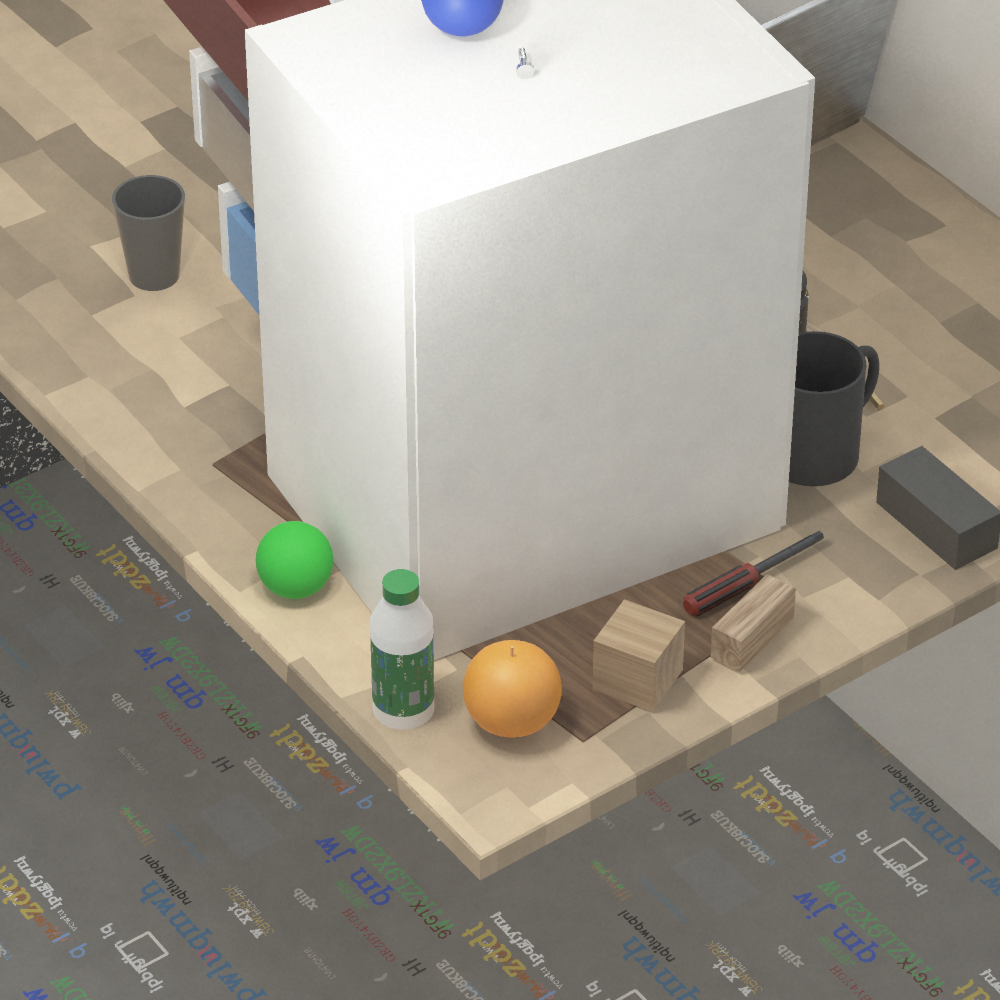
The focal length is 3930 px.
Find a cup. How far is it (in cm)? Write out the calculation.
Pixel: (150, 229)
Opposite edges: (148, 175), (148, 290)
Size in the image = 290 − 175 = 115 px
True size ≈ 10.8 cm
Depth = focal length × true size ÷ size in the image = 3930 × 10.8 ÷ 115 = 369.1 cm
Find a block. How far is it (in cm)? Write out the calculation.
Pixel: (938, 507)
Opposite edges: (887, 463), (990, 551)
Size in the image = √((990 − 887)² + (551 − 463)²) = 135 px
True size ≈ 12.0 cm
Depth = focal length × true size ÷ size in the image = 3930 × 12.0 ÷ 135 = 349.3 cm
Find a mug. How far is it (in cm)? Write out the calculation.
Pixel: (829, 407)
Opposite edges: (830, 483), (839, 336)
Size in the image = √((839 − 830)² + (483 − 336)²) = 147 px
True size ≈ 13.0 cm
Depth = focal length × true size ÷ size in the image = 3930 × 13.0 ÷ 147 = 347.6 cm
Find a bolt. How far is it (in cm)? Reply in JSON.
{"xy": [524, 66], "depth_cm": 312.0}
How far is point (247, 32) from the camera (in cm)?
317.6
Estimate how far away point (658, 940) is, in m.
4.16
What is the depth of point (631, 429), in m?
3.27
